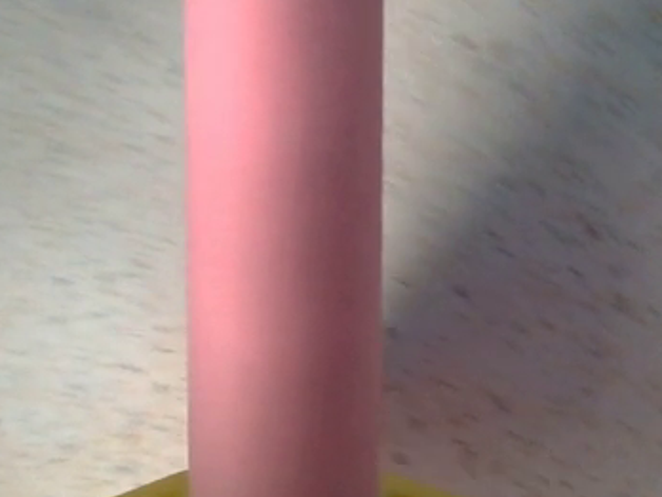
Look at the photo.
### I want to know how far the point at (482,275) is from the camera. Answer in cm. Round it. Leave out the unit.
22

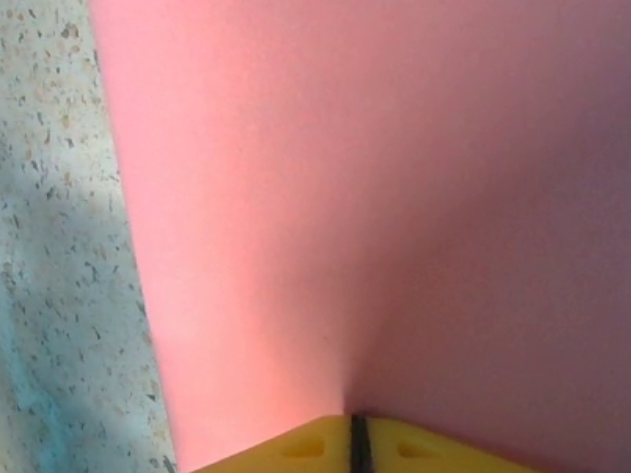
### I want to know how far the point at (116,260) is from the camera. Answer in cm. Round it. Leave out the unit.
13

